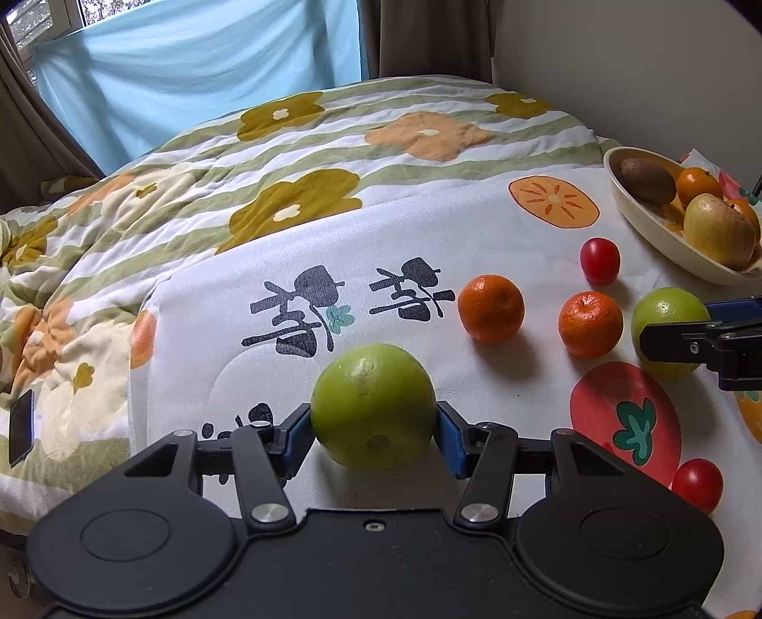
With x counting up from the image's left edge, would assigning the brown kiwi near (x=641, y=177)'s x to the green round fruit near (x=374, y=403) by mistake give an x that is too small or too large?
Too large.
Using only one horizontal arrow key, which one, left or right, walks a crosshair from the brown kiwi near (x=641, y=177) onto the green round fruit near (x=374, y=403)?
Left.
Does the tangerine near (x=490, y=304) fail to be farther from the camera than the green round fruit near (x=374, y=403)?
No.
With only the camera's flash lighting them and equally reflective surfaces, which should I tell someone will look dimmer, the green round fruit near (x=374, y=403) or the tangerine near (x=490, y=304)?
The tangerine.
